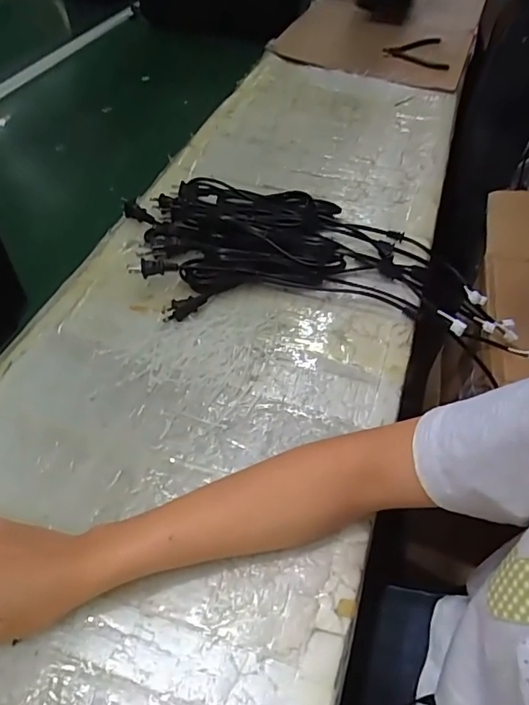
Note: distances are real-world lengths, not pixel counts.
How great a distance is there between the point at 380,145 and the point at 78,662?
0.838 metres

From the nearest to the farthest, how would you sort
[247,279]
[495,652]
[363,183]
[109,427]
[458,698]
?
[495,652], [458,698], [109,427], [247,279], [363,183]

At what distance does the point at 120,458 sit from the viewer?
48.2 centimetres

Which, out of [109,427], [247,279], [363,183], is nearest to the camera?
[109,427]

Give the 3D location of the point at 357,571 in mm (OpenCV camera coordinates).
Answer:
(78, 182, 429)

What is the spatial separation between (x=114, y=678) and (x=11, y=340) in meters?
0.370

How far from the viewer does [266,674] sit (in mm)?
374

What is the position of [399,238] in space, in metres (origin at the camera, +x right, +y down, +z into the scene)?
(0.186, -0.156, 0.707)

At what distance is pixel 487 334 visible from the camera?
669 millimetres

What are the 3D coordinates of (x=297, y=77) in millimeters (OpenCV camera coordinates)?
(67, -560, 1047)

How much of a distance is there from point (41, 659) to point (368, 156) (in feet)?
2.650

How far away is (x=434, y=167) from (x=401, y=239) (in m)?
0.238

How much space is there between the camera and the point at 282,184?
796 millimetres

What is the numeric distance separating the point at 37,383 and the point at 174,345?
14.5 cm

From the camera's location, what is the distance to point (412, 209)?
2.472 ft

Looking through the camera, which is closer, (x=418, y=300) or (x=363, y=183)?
(x=418, y=300)

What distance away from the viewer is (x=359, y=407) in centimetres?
53.0

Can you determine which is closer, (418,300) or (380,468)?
(380,468)

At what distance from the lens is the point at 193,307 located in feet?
1.972

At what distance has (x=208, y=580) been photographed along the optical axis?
1.360ft

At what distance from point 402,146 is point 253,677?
0.803m

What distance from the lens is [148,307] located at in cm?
60.8

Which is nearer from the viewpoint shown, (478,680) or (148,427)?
(478,680)
